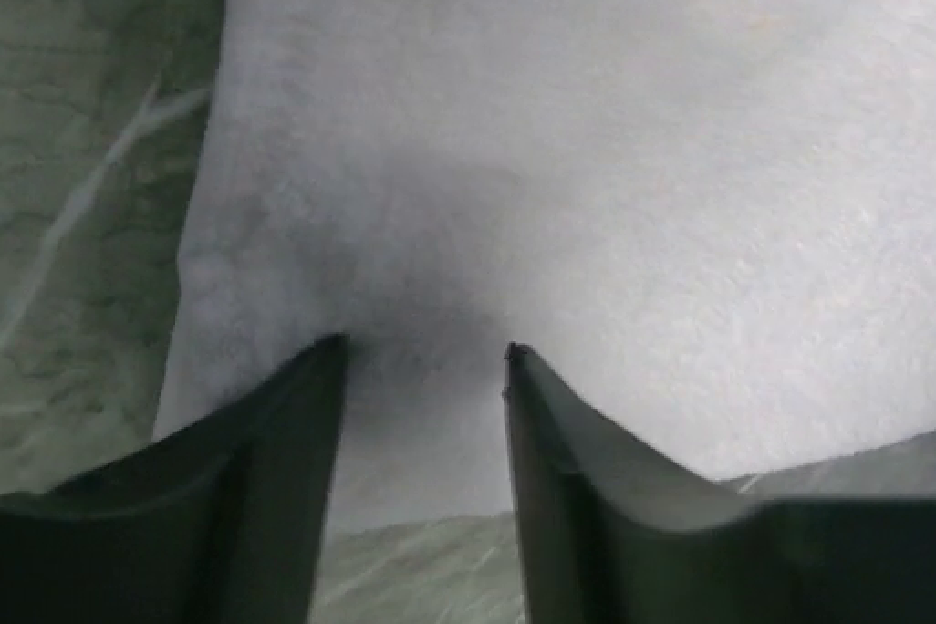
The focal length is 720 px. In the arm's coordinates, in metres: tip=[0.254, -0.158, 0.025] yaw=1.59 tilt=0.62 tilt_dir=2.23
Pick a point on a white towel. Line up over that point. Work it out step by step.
White towel: at (661, 106)
Spot straight below the gripper: (399, 330)
Error right in the image ≈ 0.063 m
Error up in the image ≈ 0.043 m
Image right, in the arm's axes = (cos(yaw), sin(yaw)) = (cos(1.59), sin(1.59)) = (-0.019, 1.000)
Image up, in the arm's axes = (-sin(yaw), cos(yaw)) = (-1.000, -0.019)
Move = error right · image right + error up · image up = 0.063 · (-0.019, 1.000) + 0.043 · (-1.000, -0.019) = (-0.044, 0.062) m
Goal = tip + move = (0.254, -0.158) + (-0.044, 0.062) = (0.210, -0.096) m
Length of the move = √((-0.044)² + 0.062²) = 0.076 m
Already lined up (within 0.02 m)? 0.076 ≥ 0.02, so no
